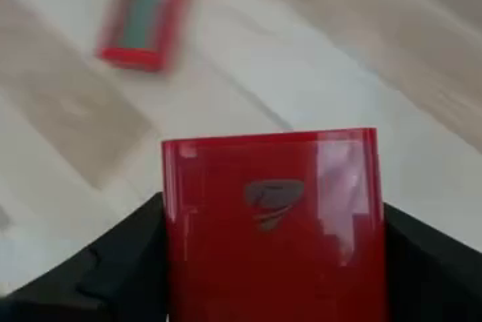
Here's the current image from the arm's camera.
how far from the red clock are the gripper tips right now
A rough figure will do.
6 in
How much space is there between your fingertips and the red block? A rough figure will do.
1 in
